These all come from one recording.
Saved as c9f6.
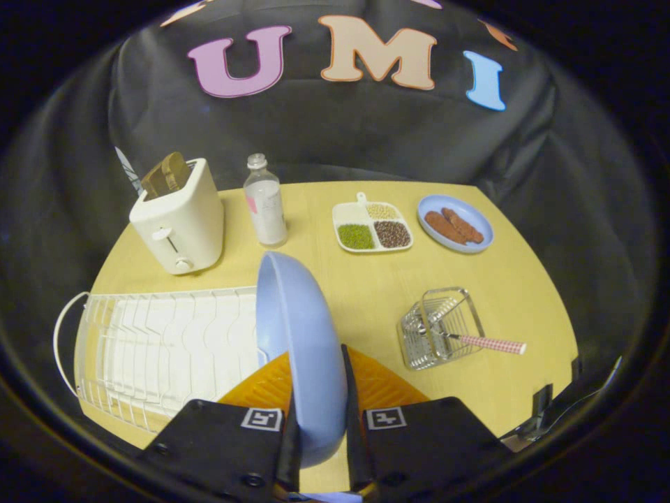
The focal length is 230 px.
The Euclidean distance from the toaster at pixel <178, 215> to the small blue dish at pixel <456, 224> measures 56.5 centimetres.
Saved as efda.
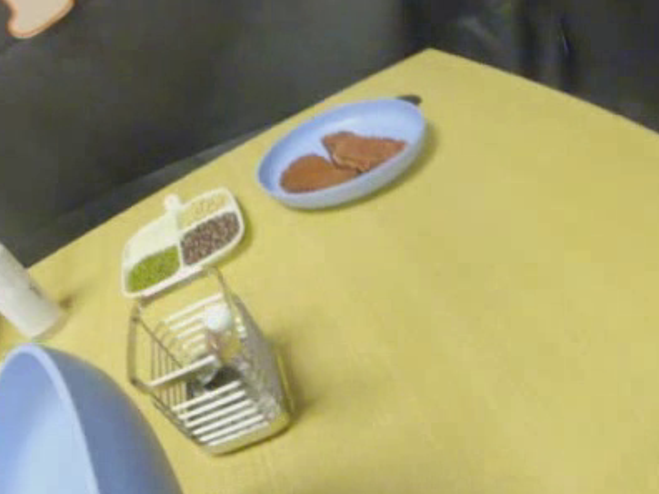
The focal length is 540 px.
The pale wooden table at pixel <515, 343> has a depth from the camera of 35.0 centimetres.
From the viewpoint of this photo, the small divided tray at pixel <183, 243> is 59.9 centimetres away.
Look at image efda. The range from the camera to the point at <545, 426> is 29.0 centimetres.
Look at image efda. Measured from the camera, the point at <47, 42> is 75.4 centimetres away.
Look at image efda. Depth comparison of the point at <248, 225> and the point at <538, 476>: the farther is the point at <248, 225>.
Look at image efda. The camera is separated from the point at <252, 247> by 55.5 centimetres.
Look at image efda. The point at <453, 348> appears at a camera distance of 36.5 centimetres.
